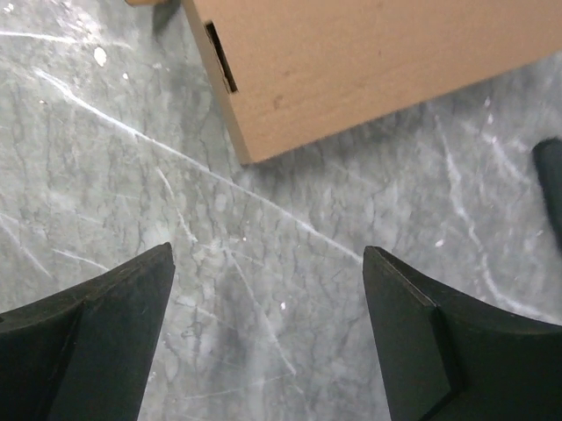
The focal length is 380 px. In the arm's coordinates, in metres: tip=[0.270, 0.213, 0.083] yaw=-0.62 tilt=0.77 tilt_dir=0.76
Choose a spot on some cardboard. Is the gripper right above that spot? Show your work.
Cardboard: pixel (320, 65)
Where the gripper would land: (250, 225)
Error right in the picture ≈ 0.026 m
Error up in the picture ≈ 0.079 m
Picture right, in the arm's axes = (cos(yaw), sin(yaw)) = (cos(-0.62), sin(-0.62)) = (0.814, -0.581)
Picture up, in the arm's axes = (-sin(yaw), cos(yaw)) = (0.581, 0.814)
Move = error right × picture right + error up × picture up = 0.026 × (0.814, -0.581) + 0.079 × (0.581, 0.814) = (0.067, 0.049) m
Target = tip + move = (0.270, 0.213) + (0.067, 0.049) = (0.337, 0.262) m
Distance to move = √(0.067² + 0.049²) = 0.083 m
Lined up (within 0.02 m)? 0.083 ≥ 0.02, so no
